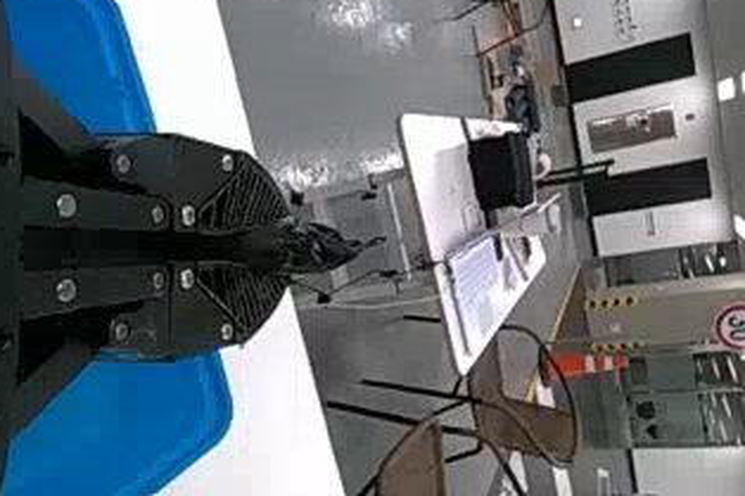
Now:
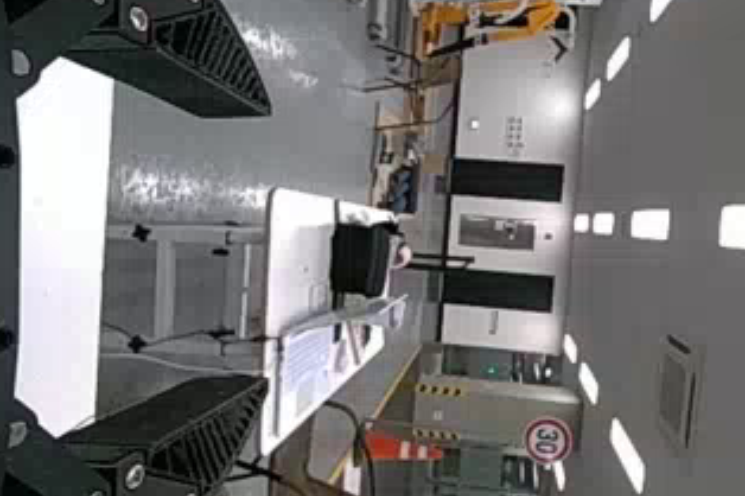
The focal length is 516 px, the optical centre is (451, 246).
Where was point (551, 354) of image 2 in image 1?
[722, 241]
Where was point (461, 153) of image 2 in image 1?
[570, 57]
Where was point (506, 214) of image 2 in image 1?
[636, 107]
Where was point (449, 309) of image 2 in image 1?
[599, 221]
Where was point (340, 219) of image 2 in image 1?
[471, 136]
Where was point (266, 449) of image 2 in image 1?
[463, 369]
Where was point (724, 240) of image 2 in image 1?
out of view
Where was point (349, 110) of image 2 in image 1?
[447, 41]
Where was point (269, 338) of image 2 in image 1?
[436, 262]
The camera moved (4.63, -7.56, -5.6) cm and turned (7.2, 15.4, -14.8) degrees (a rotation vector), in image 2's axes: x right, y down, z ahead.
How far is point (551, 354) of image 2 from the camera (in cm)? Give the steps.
In image 1: (722, 241)
Lens distortion: small
Without the rotation = (722, 241) rotated by (-7.2, -15.4, 14.8) degrees = (552, 350)
Parallax in y = 350 - 354 = -4 px, too small to triangulate
Depth by eye ≈ 889.8 cm
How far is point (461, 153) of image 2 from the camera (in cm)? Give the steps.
In image 1: (570, 57)
Lens distortion: small
Without the rotation = (570, 57) rotated by (-7.2, -15.4, 14.8) degrees = (462, 149)
Parallax in y = 149 - 153 = -4 px, too small to triangulate
Depth by eye ≈ 891.5 cm
